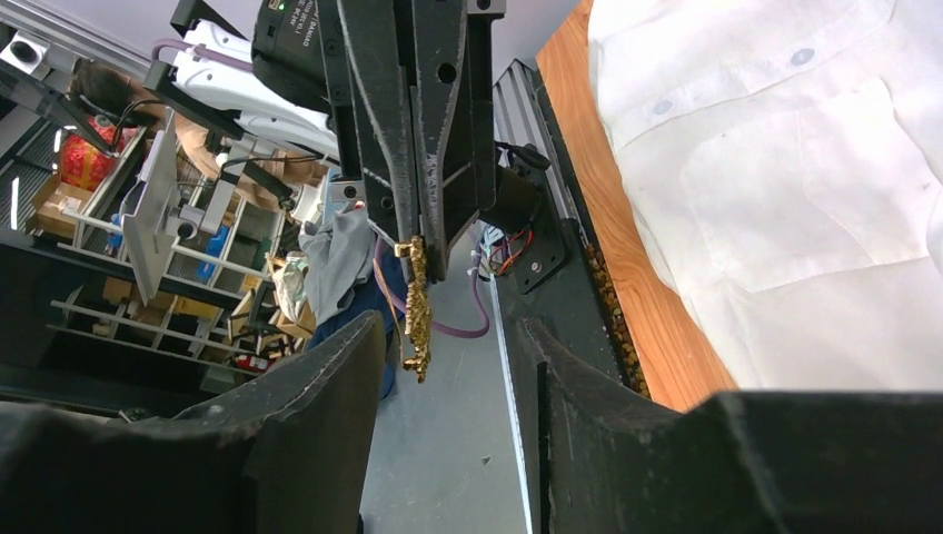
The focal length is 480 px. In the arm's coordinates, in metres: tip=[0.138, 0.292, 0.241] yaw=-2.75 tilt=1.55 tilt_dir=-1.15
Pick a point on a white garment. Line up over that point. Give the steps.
White garment: pixel (771, 97)
Spot straight below the gripper: (794, 452)
Error right in the picture ≈ 0.084 m, after correcting for the viewing angle (in raw pixels, the point is left of the landing spot)
Error up in the picture ≈ 0.191 m
Picture right, in the arm's axes = (cos(yaw), sin(yaw)) = (cos(-2.75), sin(-2.75)) = (-0.924, -0.382)
Picture up, in the arm's axes = (-sin(yaw), cos(yaw)) = (0.382, -0.924)
Move = error right · picture right + error up · picture up = 0.084 · (-0.924, -0.382) + 0.191 · (0.382, -0.924) = (-0.005, -0.209) m
Goal = tip + move = (0.138, 0.292) + (-0.005, -0.209) = (0.133, 0.083) m
Length of the move = √((-0.005)² + (-0.209)²) = 0.209 m
Lined up before moving (within 0.02 m)? 0.209 ≥ 0.02, so no
